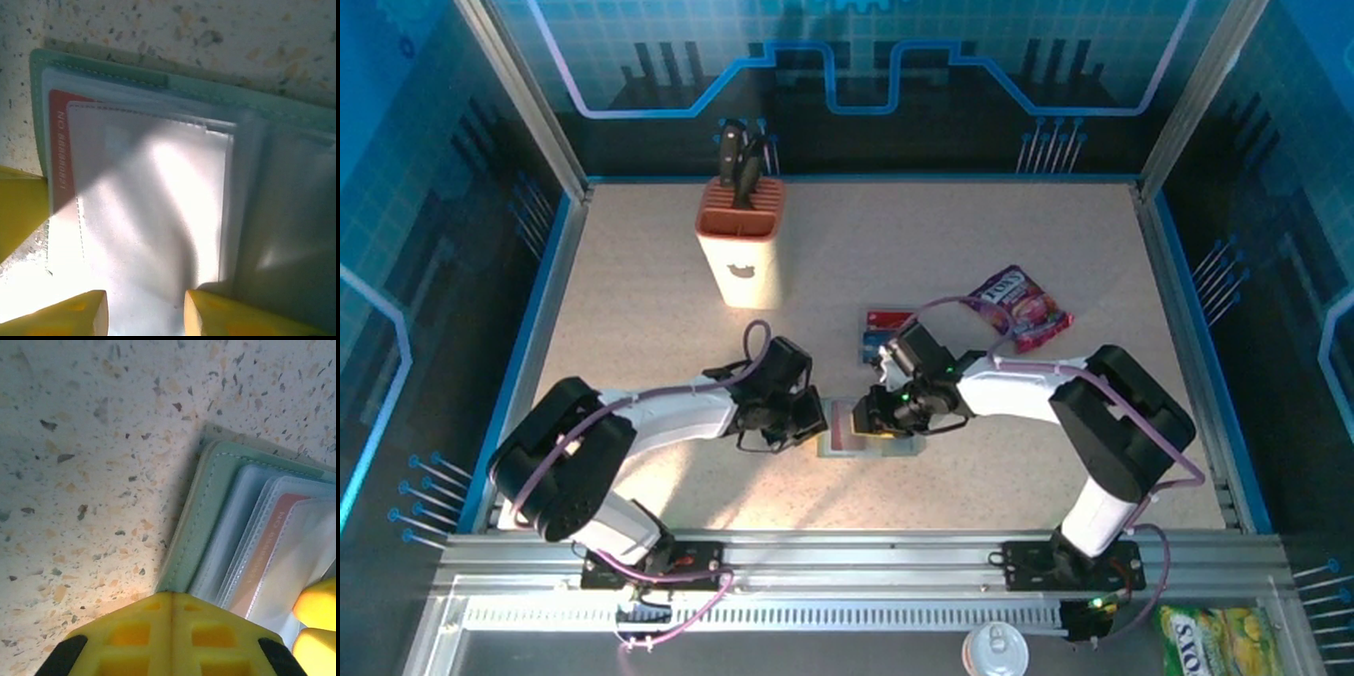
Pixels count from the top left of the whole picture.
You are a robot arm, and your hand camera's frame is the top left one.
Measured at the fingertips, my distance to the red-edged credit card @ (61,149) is 2.4 in.
